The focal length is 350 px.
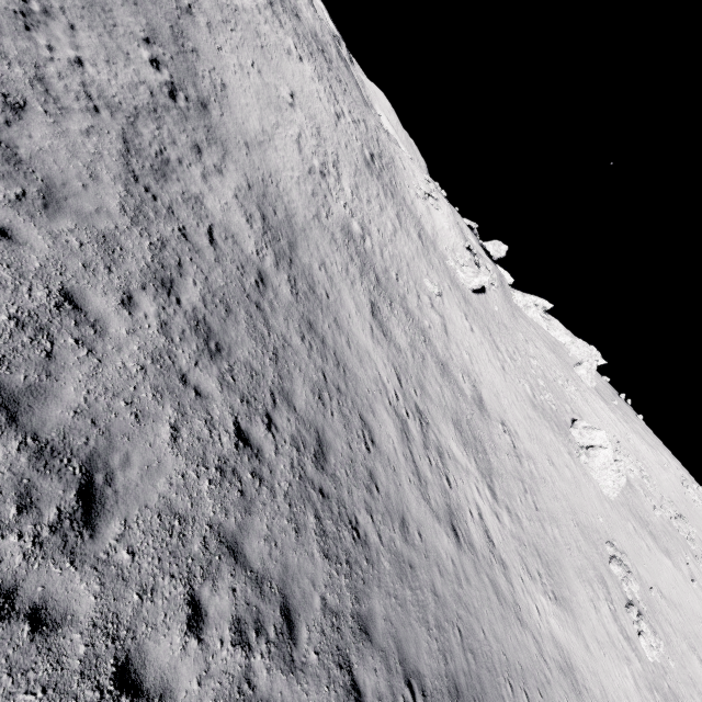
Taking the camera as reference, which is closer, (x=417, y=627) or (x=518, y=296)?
(x=417, y=627)

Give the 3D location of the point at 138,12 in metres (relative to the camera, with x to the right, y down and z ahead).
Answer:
(-7.66, -12.22, 12.67)

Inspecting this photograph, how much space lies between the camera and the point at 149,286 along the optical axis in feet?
25.7

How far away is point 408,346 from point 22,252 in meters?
17.6

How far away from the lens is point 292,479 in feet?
27.7

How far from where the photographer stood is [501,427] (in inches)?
976

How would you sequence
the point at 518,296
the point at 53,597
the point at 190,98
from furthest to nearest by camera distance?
the point at 518,296, the point at 190,98, the point at 53,597

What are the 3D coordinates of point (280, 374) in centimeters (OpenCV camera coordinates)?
(-205, 68, 1015)

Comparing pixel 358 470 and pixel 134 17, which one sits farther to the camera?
pixel 134 17

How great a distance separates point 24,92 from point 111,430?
7732 millimetres

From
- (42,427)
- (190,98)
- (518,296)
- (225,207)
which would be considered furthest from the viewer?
(518,296)

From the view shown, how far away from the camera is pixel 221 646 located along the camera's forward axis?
5.45m

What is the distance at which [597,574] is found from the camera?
22469mm

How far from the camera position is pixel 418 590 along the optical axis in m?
10.4

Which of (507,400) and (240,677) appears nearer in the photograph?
(240,677)

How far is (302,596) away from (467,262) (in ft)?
127

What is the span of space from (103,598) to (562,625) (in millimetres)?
21052

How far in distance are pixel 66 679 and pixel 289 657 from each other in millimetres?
3521

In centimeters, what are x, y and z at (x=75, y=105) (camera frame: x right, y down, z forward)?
(-673, -598, 856)

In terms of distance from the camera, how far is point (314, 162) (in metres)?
21.5

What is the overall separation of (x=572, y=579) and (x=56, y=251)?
27.2m

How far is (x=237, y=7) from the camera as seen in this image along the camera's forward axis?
68.4ft

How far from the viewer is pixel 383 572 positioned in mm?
9492
